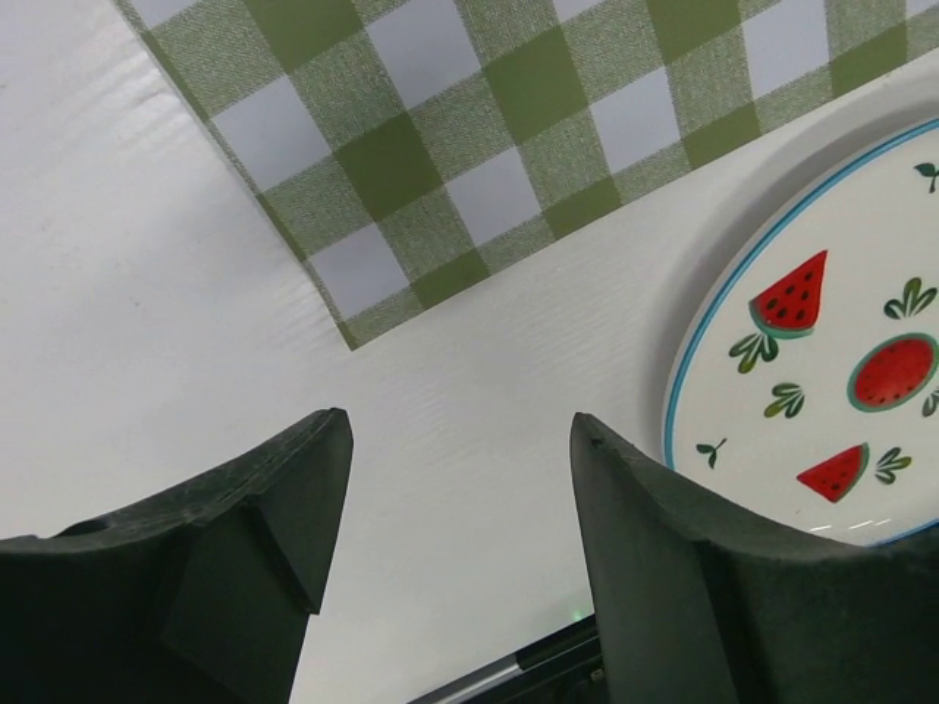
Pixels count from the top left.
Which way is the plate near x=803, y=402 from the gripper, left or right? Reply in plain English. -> Right!
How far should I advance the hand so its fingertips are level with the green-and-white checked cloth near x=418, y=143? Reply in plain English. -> About 3.1 inches.
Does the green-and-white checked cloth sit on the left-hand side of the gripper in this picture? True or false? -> True.
